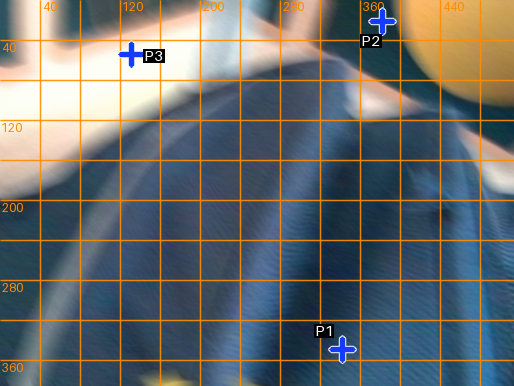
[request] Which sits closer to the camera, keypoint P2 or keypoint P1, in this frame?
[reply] keypoint P1
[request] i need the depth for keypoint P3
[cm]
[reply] ~58.5 centimetres
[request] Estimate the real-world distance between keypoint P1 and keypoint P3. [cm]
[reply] ~52.8 centimetres
